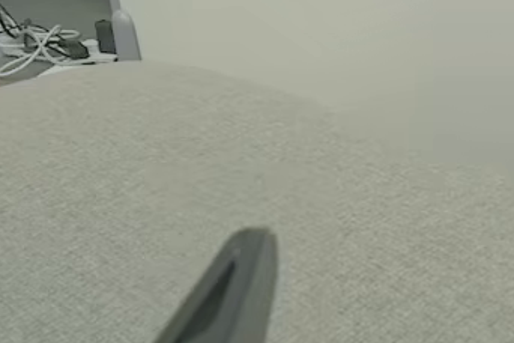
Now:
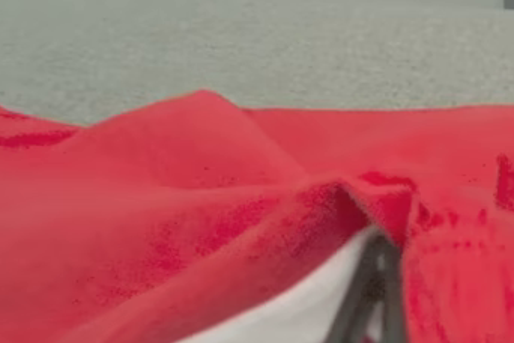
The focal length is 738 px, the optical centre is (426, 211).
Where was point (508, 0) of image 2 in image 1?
out of view
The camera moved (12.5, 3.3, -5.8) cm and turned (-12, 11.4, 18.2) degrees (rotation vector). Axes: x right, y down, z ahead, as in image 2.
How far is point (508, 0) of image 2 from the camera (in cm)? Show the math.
In image 1: out of view, so can't triangulate
Estimated depth ~ 65.3 cm
